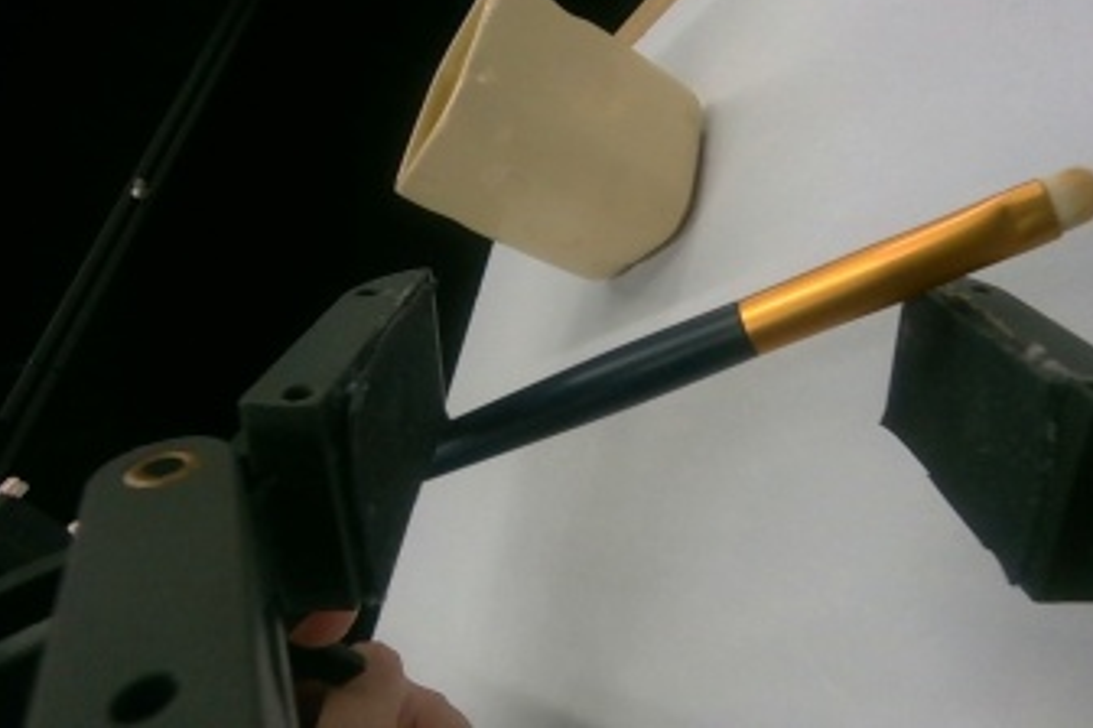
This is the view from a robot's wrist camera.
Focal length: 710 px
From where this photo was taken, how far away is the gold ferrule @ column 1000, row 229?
Roughly 8 centimetres.
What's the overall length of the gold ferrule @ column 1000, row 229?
Roughly 4 centimetres.
